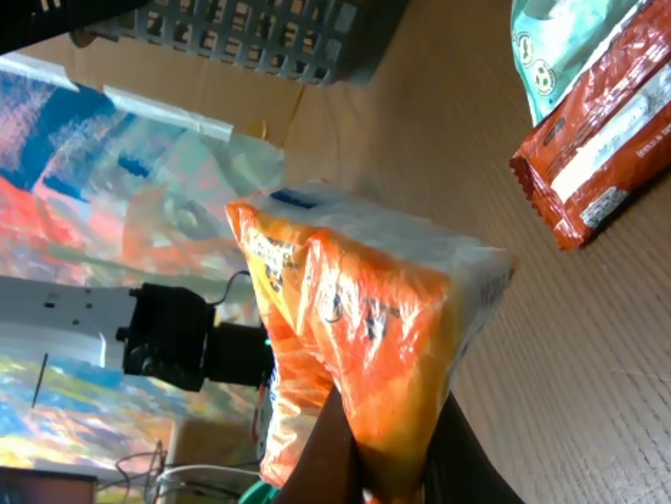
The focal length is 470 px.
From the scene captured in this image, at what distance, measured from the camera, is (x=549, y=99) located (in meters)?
0.179

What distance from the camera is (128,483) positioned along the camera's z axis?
1464 millimetres

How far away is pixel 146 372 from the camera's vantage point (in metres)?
0.449

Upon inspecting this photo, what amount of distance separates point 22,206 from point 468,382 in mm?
1049

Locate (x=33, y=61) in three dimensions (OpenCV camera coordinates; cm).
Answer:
(-50.6, -32.2, 82.6)

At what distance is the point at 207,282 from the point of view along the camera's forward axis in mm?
1208

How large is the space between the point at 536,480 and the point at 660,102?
5.63 inches

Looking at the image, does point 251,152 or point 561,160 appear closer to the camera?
point 561,160

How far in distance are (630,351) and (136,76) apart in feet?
3.035

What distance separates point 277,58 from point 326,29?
57 millimetres

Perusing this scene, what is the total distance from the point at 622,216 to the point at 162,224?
3.431ft

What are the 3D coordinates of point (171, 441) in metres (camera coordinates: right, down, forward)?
(-0.521, 0.606, 1.539)

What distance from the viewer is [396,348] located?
0.065m

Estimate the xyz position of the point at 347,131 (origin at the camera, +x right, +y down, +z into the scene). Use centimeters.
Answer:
(1.5, -14.1, 54.4)

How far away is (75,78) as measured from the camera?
861 mm

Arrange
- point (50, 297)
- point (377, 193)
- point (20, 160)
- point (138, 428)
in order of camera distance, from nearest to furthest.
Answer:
point (377, 193)
point (50, 297)
point (20, 160)
point (138, 428)

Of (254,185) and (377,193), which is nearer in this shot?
(377,193)

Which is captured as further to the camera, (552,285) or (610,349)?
(552,285)

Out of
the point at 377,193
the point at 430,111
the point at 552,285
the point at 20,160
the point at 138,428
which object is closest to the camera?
the point at 552,285

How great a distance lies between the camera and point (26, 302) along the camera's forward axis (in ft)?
1.401

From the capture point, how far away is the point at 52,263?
3.590 feet

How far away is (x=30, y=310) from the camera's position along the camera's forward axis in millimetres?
425
